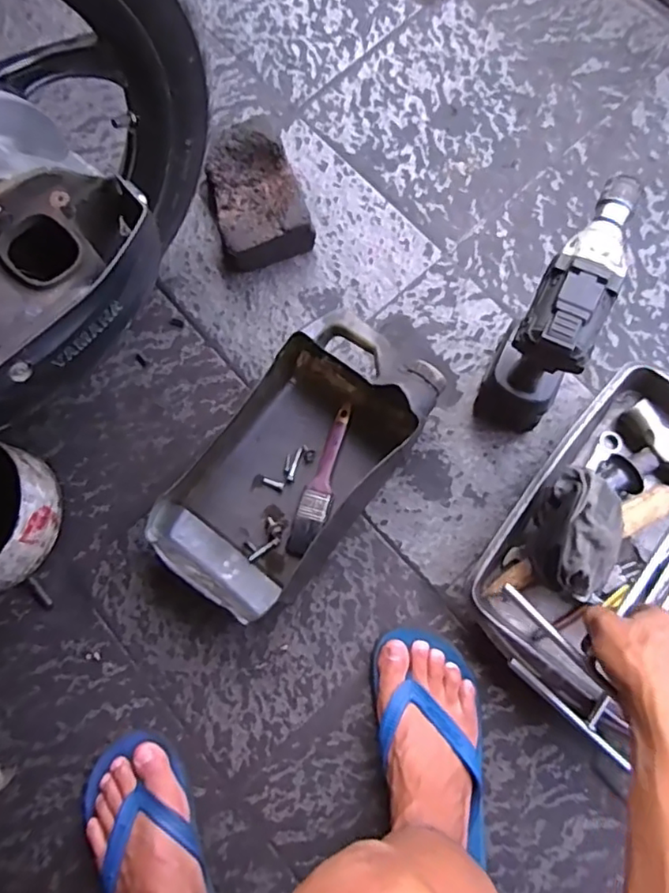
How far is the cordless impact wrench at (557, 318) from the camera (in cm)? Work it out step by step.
Edge pixels: (640, 183), (491, 424)
Actual size parallel to the image plane ≈ 28.5 cm
Apparent size = √((640 − 491)² + (424 − 183)²) = 283 px
Focal length ≈ 590 px
Distance from the camera = focal length × actual size / apparent size = 590 × 28.5 / 283 = 59.4 cm
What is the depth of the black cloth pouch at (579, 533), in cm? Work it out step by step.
Edge pixels: (574, 466), (574, 599)
Actual size parallel to the image plane ≈ 13.7 cm
Apparent size = 599 − 466 = 133 px
Distance from the camera = focal length × actual size / apparent size = 590 × 13.7 / 133 = 60.8 cm
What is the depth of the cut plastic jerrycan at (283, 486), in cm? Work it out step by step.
Edge pixels: (387, 342), (191, 588)
Actual size parallel to the image plane ≈ 35.0 cm
Apparent size = √((387 − 191)² + (588 − 342)²) = 315 px
Distance from the camera = focal length × actual size / apparent size = 590 × 35.0 / 315 = 65.6 cm
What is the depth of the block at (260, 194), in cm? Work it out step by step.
Edge pixels: (232, 126), (275, 264)
Actual size parallel to the image plane ≈ 18.5 cm
Apparent size = √((275 − 232)² + (264 − 126)²) = 145 px
Distance from the camera = focal length × actual size / apparent size = 590 × 18.5 / 145 = 75.3 cm
